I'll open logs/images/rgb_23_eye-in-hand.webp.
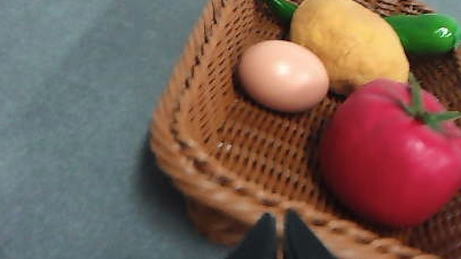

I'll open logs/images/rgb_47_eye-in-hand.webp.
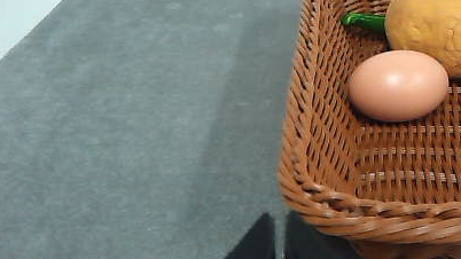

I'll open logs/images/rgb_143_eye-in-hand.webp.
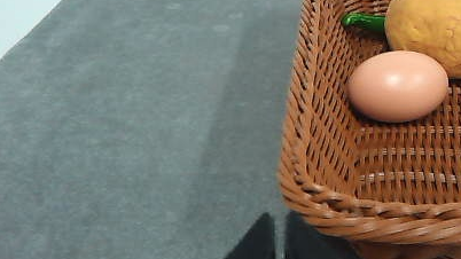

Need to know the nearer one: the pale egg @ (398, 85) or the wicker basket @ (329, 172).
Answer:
the wicker basket
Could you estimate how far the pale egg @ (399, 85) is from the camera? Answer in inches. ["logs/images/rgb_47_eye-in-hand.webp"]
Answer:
about 11.8 inches
